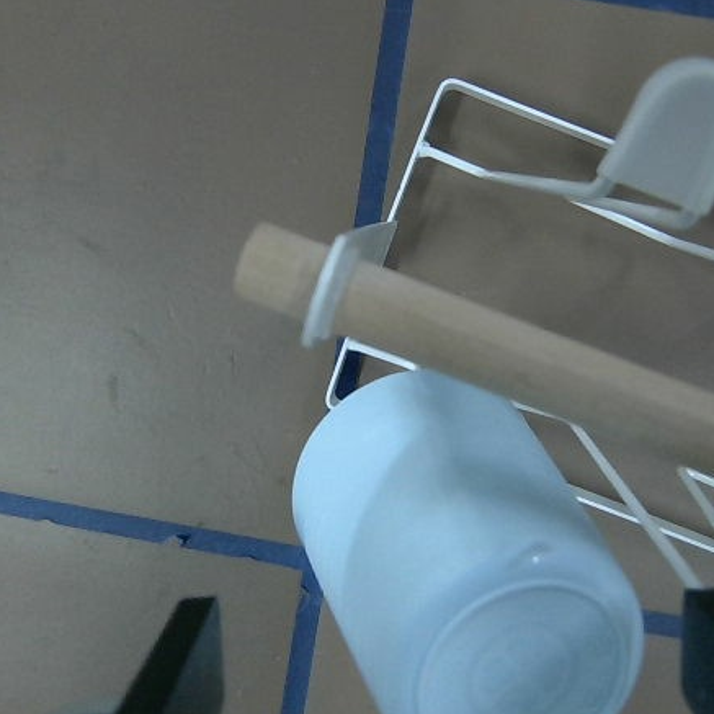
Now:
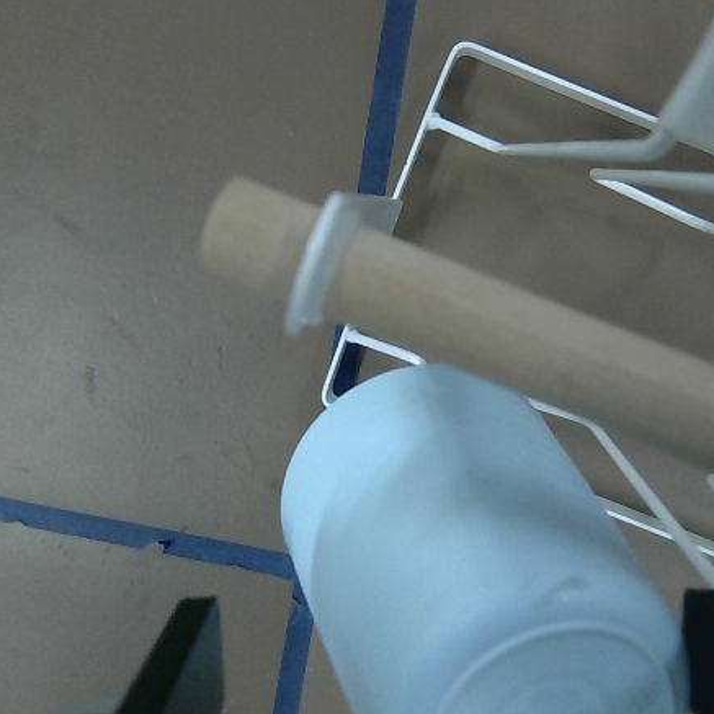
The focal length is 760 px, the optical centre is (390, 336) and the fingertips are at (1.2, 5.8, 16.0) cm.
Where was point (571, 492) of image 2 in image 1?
[540, 476]
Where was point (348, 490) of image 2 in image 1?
[350, 482]
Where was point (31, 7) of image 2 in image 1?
[57, 50]
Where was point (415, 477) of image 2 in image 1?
[408, 467]
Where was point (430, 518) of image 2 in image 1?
[421, 501]
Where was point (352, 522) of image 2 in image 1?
[354, 508]
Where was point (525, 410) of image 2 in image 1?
[507, 410]
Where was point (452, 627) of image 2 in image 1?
[439, 587]
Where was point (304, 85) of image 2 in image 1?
[307, 117]
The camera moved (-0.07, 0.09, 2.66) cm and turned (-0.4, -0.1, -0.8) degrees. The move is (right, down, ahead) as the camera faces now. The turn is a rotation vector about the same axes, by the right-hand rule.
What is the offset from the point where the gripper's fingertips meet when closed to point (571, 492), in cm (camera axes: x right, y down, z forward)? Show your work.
Same point in image 1: (540, 476)
Lens distortion: small
Without the rotation = (540, 476) rotated by (0.4, 0.1, 0.8) degrees = (539, 473)
Shift in x = 539 - 571 = -32 px
Pixels from centre = 539 - 390 = 149 px
Depth = (focal length · move right - pixels from centre · move ahead) / shift = (760 · (-0.07) - 149 · 2.66) / (-32) = (-53.2 - 396.34) / (-32) = -449.54 / (-32) = 14.0 cm
Right of the camera = (x - centre x) · depth / focal length = (571 - 390) · 14.0 / 760 = 3.3 cm
Down from the camera = (y - centre y) · depth / focal length = (492 - 336) · 14.0 / 760 = 2.9 cm
From the fingertips = (right, down, depth) - fingertips = (3.3, 2.9, 14.0) - (1.2, 5.8, 16.0) = (2.1, -2.9, -2.0) cm
Would the fingertips close on that exact spot? no
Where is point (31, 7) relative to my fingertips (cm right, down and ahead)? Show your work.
Same point in image 1: (57, 50)
Lens distortion: small
Without the rotation = (57, 50) rotated by (0.4, 0.1, 0.8) degrees = (62, 40)
Shift in y = 40 - 7 = 33 px
Pixels from centre = 40 - 336 = -296 px
Depth = (focal length · move down - pixels from centre · move ahead) / shift = (760 · 0.09 - (-296) · 2.66) / 33 = (68.4 - (-787.36)) / 33 = 855.76 / 33 = 25.9 cm
Right of the camera = (x - centre x) · depth / focal length = (31 - 390) · 25.9 / 760 = -12.2 cm
Down from the camera = (y - centre y) · depth / focal length = (7 - 336) · 25.9 / 760 = -11.2 cm
From the fingertips = (right, down, depth) - fingertips = (-12.2, -11.2, 25.9) - (1.2, 5.8, 16.0) = (-13.4, -17.0, 9.9) cm
Would the fingertips close on that exact spot? no
